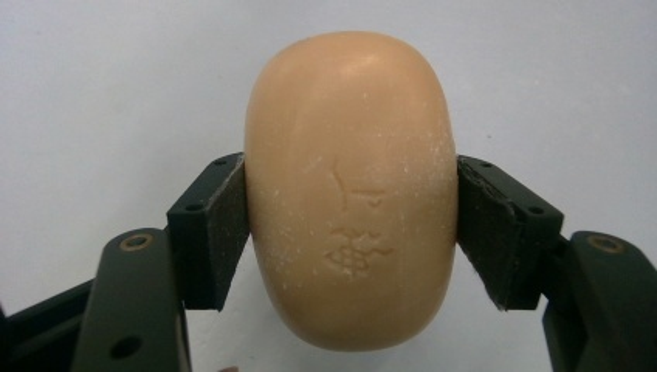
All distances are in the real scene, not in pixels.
How far is it from the spot at pixel 518,222 over to the spot at pixel 76,222?
Answer: Roughly 7.4 inches.
From where the camera sits, does the spot at pixel 67,346 lie nearer than the spot at pixel 72,87?
Answer: Yes.
The spot at pixel 217,231: more than 6 inches from the lens or not?
Answer: No.
Find the depth of the spot at pixel 16,253.
Answer: Roughly 6.3 inches.
Which sits further from the lens, the spot at pixel 76,222 or the spot at pixel 518,222?
Answer: The spot at pixel 76,222.
Compute the depth of the spot at pixel 420,351 in camera coordinates.
Answer: Roughly 6.1 inches.
If you stretched a string from the spot at pixel 420,351 straight to the spot at pixel 72,87, how long would it be?
Answer: Roughly 8.6 inches.
